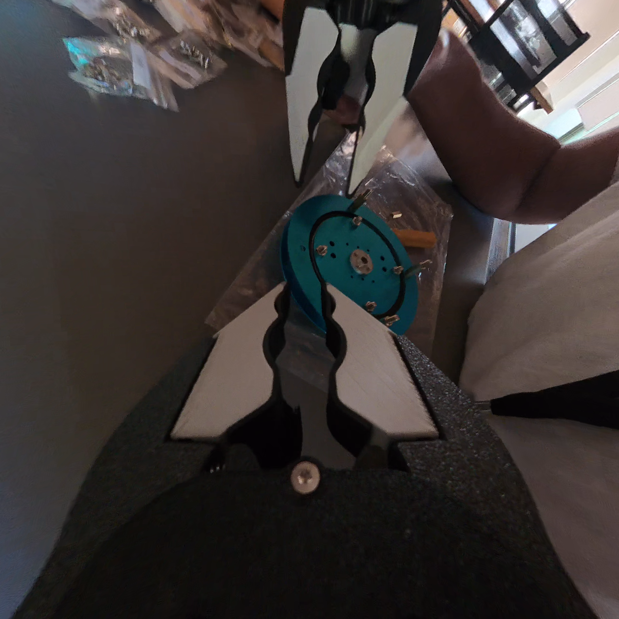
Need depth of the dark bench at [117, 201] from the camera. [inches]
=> approx. 5.8 inches
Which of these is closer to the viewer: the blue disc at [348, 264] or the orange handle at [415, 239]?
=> the blue disc
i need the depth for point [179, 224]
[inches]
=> approx. 6.3 inches
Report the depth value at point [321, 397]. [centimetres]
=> approx. 16.8 centimetres
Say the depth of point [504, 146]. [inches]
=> approx. 12.6 inches
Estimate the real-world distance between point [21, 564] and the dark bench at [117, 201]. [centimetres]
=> approx. 16.0 centimetres
